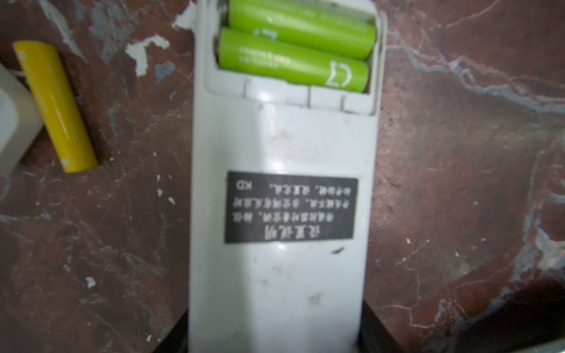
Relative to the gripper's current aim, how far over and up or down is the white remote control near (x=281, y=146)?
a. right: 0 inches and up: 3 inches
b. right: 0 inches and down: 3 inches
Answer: a
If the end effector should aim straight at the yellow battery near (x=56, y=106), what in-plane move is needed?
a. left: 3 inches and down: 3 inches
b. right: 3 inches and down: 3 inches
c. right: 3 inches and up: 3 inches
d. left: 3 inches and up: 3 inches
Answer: d
